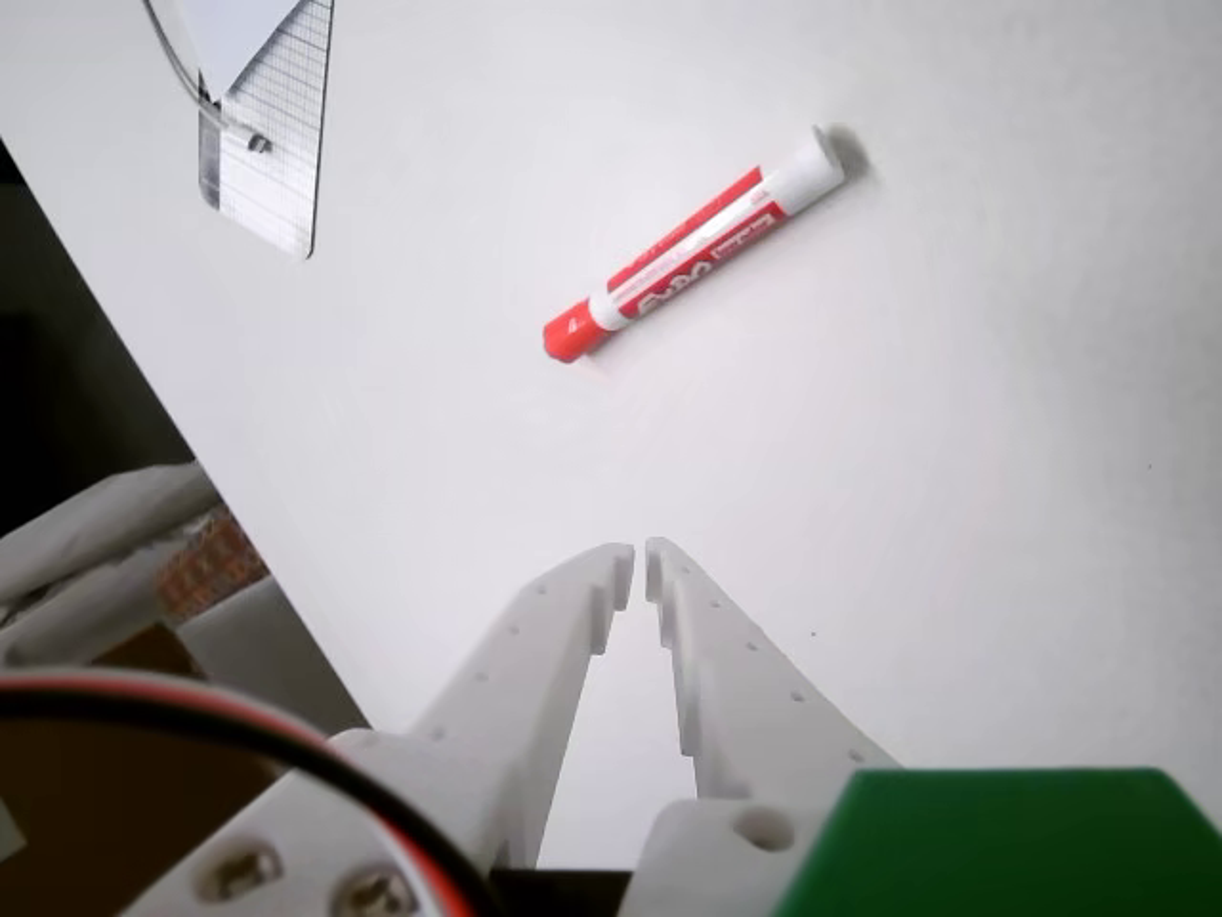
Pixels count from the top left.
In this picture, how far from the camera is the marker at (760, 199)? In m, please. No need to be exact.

~0.19 m

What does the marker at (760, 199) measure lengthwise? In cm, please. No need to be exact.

~11 cm

